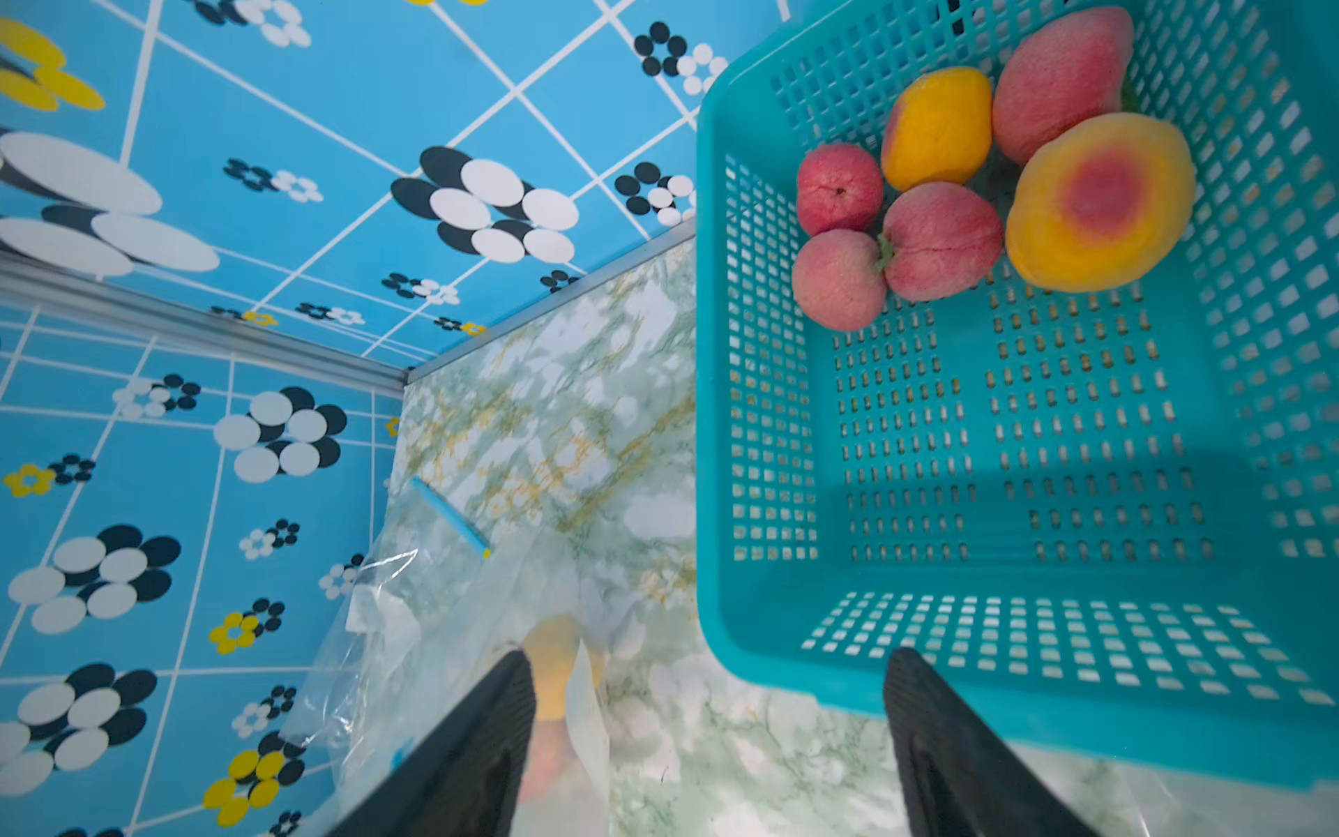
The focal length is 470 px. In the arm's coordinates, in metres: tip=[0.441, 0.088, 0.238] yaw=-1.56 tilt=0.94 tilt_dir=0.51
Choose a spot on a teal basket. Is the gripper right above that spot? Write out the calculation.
Teal basket: at (713, 435)
Going straight down, the gripper lands at: (886, 623)
Error right in the picture ≈ -0.071 m
Error up in the picture ≈ 0.089 m
Picture right, in the arm's axes = (cos(yaw), sin(yaw)) = (cos(-1.56), sin(-1.56)) = (0.011, -1.000)
Picture up, in the arm's axes = (-sin(yaw), cos(yaw)) = (1.000, 0.011)
Move = error right × picture right + error up × picture up = -0.071 × (0.011, -1.000) + 0.089 × (1.000, 0.011) = (0.088, 0.072) m
New position = tip + move = (0.441, 0.088) + (0.088, 0.072) = (0.529, 0.160) m
Length of the move = √(0.088² + 0.072²) = 0.114 m
Lined up (within 0.02 m)? 0.114 ≥ 0.02, so no
